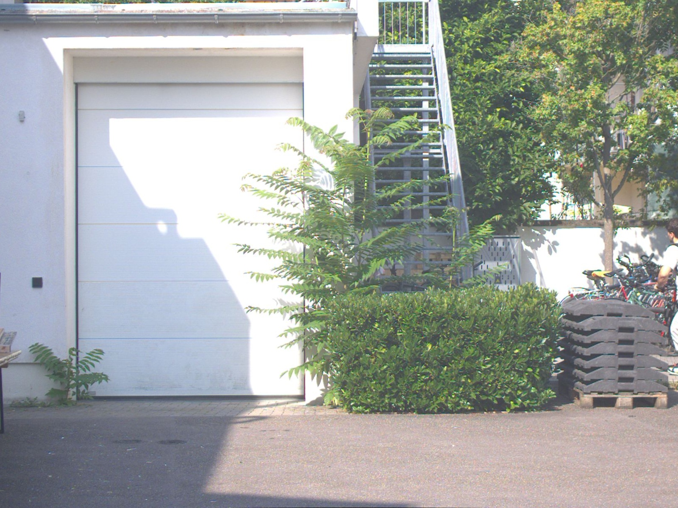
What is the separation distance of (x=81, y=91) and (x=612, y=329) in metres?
6.04

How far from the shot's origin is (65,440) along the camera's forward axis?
1117 cm

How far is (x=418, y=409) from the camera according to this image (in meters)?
13.0

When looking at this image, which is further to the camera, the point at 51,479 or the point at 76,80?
the point at 76,80

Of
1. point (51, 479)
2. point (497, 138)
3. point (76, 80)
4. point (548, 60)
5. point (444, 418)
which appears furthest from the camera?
point (497, 138)

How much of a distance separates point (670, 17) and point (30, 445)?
1554 cm

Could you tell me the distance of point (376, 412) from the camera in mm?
12902

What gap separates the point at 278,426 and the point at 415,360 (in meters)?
1.43

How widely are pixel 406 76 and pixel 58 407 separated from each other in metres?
9.73

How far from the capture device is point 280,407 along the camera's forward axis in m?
14.8

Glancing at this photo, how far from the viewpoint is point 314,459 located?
10218mm

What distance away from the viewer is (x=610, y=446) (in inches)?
440

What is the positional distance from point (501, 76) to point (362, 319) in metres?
13.7

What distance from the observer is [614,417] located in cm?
1292

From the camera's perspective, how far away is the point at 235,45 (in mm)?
14842

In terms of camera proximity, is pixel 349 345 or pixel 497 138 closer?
pixel 349 345

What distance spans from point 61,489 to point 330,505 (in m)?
1.67

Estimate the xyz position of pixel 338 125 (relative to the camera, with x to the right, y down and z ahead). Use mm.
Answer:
(-3, -1314, 14881)

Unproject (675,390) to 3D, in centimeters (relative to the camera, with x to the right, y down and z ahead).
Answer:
(307, 124, 1323)

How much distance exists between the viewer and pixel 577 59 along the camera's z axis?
69.4 feet

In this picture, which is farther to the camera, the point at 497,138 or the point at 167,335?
the point at 497,138

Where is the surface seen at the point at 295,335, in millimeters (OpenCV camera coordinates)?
(-422, 788, 14076)

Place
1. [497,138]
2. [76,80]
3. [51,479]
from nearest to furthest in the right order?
[51,479] → [76,80] → [497,138]
